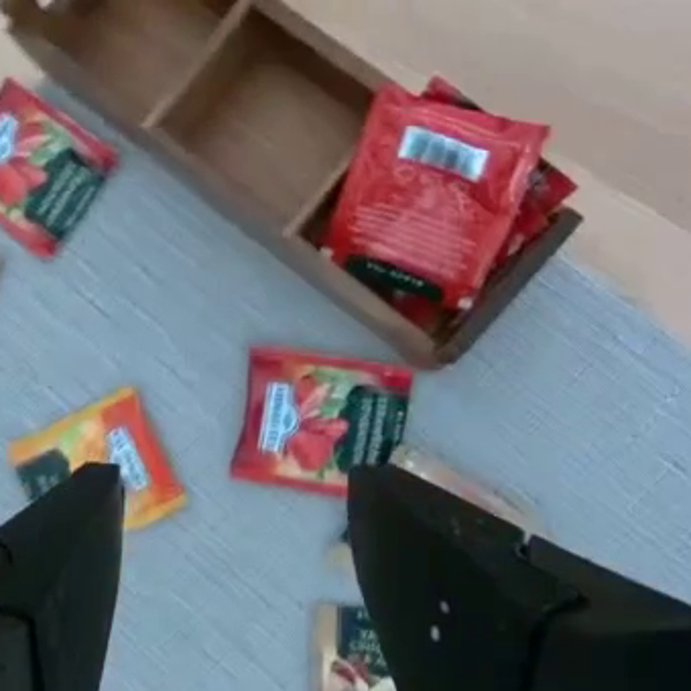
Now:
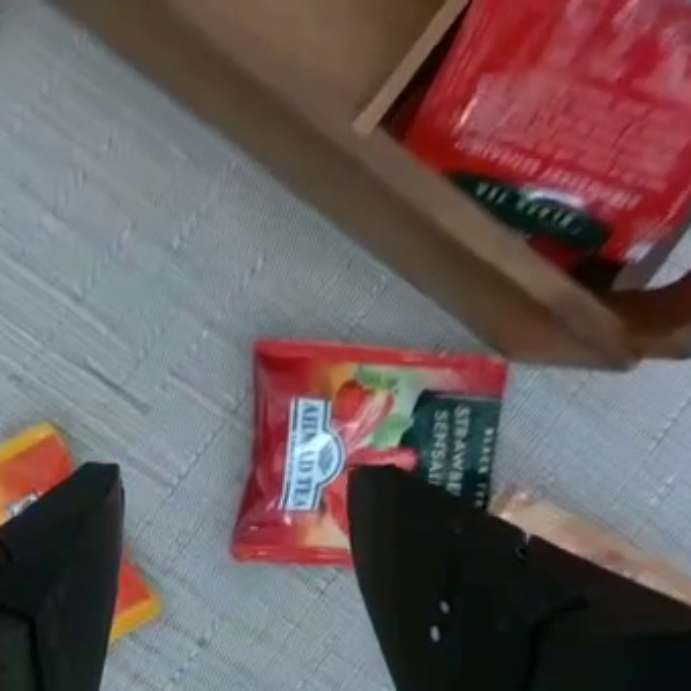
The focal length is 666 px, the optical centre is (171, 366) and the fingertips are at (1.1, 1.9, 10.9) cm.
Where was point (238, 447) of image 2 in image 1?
[239, 411]
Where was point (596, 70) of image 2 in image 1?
[417, 204]
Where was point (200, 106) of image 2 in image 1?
[225, 214]
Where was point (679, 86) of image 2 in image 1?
[464, 213]
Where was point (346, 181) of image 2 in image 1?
[291, 260]
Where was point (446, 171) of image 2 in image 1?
[344, 256]
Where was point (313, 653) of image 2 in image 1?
[282, 545]
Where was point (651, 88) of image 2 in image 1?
[449, 214]
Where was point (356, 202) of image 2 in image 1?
[303, 269]
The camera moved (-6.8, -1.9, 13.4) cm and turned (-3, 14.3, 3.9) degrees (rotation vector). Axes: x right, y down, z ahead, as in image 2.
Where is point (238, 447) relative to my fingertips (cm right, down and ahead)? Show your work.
In image 1: (239, 411)
Lens distortion: small
Without the rotation = (239, 411) rotated by (3, -14.3, -3.9) degrees = (74, 377)
Disparity in x = 74 - 238 = -164 px
Pixels from centre = 74 - 171 = -97 px
Depth = (focal length * move right - pixels from centre * move ahead) / disparity = (666 * (-6.8) - (-97) * 13.4) / (-164) = (-4528.8 - (-1299.8)) / (-164) = -3229 / (-164) = 19.7 cm
Right of the camera = (x - centre x) * depth / focal length = (238 - 171) * 19.7 / 666 = 2.0 cm
Down from the camera = (y - centre y) * depth / focal length = (447 - 366) * 19.7 / 666 = 2.4 cm
From the fingertips = (right, down, depth) - fingertips = (2.0, 2.4, 19.7) - (1.1, 1.9, 10.9) = (0.9, 0.5, 8.8) cm
Is that point where the fingertips would close? no
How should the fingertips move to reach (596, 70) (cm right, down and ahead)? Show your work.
In image 1: (417, 204)
Lens distortion: small
Without the rotation = (417, 204) rotated by (3, -14.3, -3.9) degrees = (231, 166)
Disparity in x = 231 - 596 = -365 px
Pixels from centre = 231 - 171 = 60 px
Depth = (focal length * move right - pixels from centre * move ahead) / disparity = (666 * (-6.8) - 60 * 13.4) / (-365) = (-4528.8 - 804) / (-365) = -5332.8 / (-365) = 14.6 cm
Right of the camera = (x - centre x) * depth / focal length = (596 - 171) * 14.6 / 666 = 9.3 cm
Down from the camera = (y - centre y) * depth / focal length = (70 - 366) * 14.6 / 666 = -6.5 cm
From the fingertips = (right, down, depth) - fingertips = (9.3, -6.5, 14.6) - (1.1, 1.9, 10.9) = (8.2, -8.4, 3.7) cm
Is that point where the fingertips would close? no
